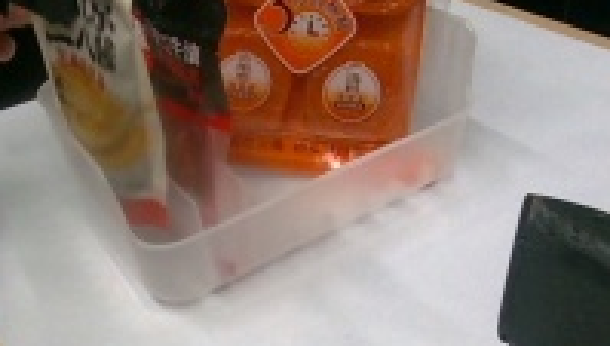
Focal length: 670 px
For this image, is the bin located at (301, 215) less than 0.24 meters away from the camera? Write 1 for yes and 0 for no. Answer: 0
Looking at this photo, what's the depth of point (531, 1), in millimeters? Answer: 1692 millimeters
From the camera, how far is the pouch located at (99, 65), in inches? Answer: 11.6 inches
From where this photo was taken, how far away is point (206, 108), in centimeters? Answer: 31.7 centimeters
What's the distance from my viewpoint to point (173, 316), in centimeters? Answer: 35.0 centimeters
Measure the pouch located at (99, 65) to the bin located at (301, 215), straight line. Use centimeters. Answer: 13.9 centimeters
